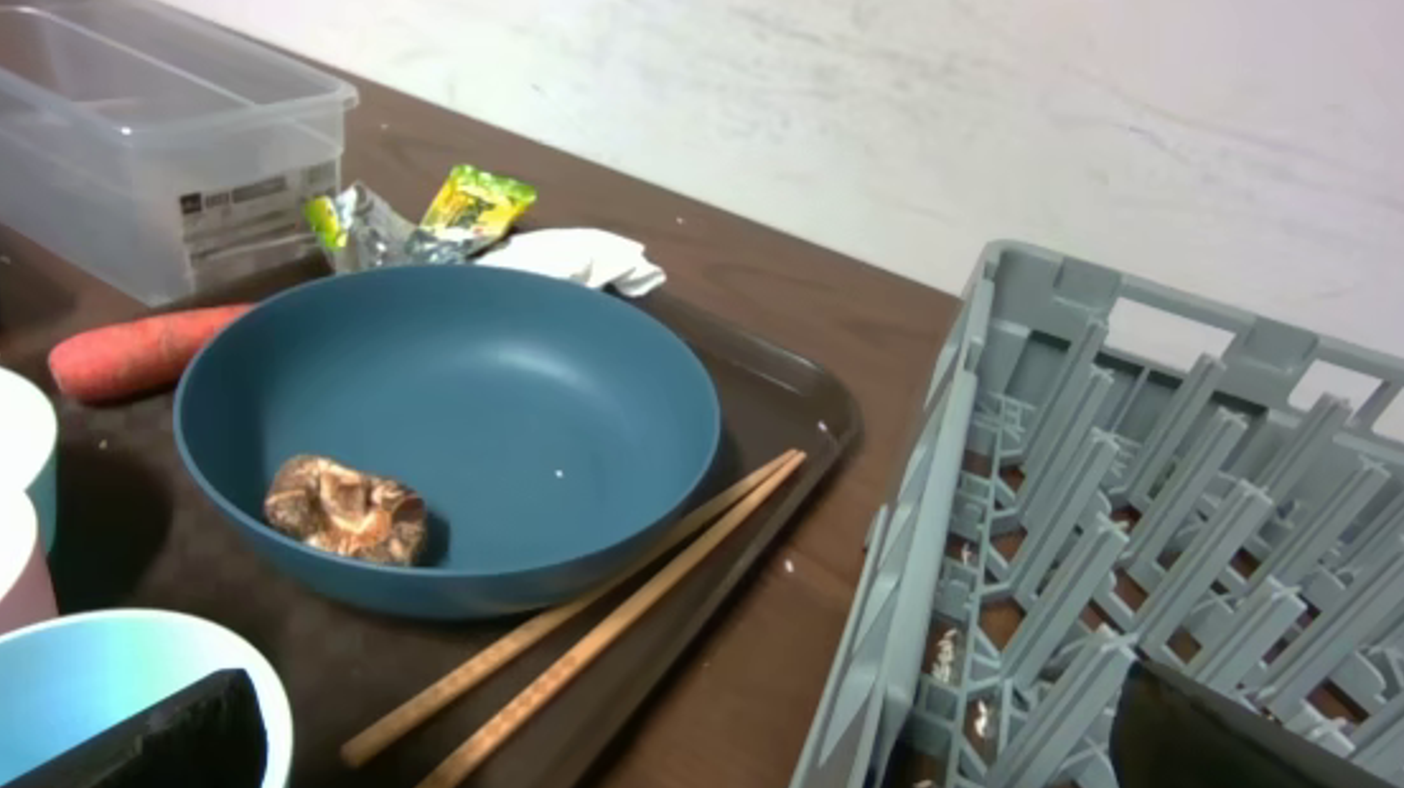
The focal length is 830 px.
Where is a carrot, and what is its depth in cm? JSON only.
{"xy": [118, 362], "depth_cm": 33.9}
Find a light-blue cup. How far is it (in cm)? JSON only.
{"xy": [36, 690], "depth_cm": 16.9}
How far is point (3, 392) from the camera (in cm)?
27.7
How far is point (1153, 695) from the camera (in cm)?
8.3
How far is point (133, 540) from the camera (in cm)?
29.4
